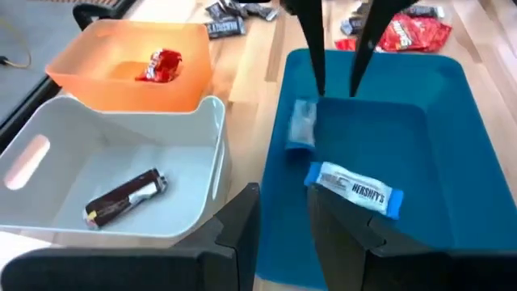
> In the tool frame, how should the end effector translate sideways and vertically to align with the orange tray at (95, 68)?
left by 0.260 m, up by 0.035 m
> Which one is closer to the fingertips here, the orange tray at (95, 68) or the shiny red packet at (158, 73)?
the shiny red packet
